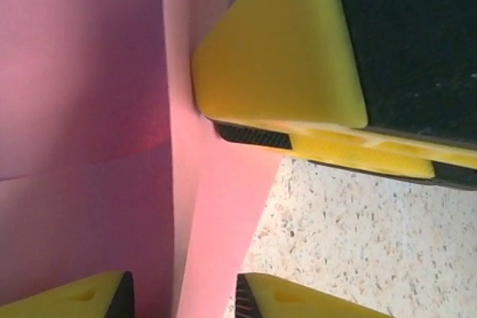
> How far does the paper at 128,183 lie from the point of view of this shot, in meters? Number only.
0.112
> left/right + up/down from the gripper axis to the paper at 128,183
Answer in meters. Number only. Count left and up as positive.
(+0.014, +0.010)
